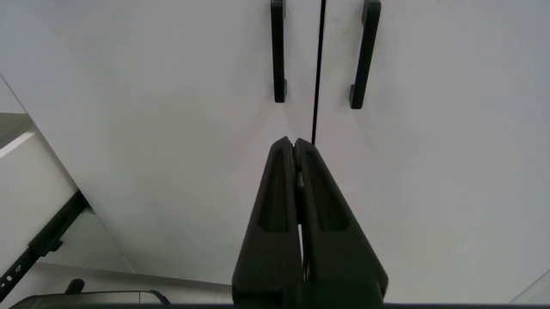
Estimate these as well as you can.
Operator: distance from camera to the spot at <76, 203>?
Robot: 481 mm
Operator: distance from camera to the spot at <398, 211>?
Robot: 440 mm
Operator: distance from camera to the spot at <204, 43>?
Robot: 292 mm
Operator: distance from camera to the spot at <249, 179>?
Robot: 422 mm
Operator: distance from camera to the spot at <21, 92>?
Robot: 356 mm
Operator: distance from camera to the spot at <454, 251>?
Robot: 495 mm
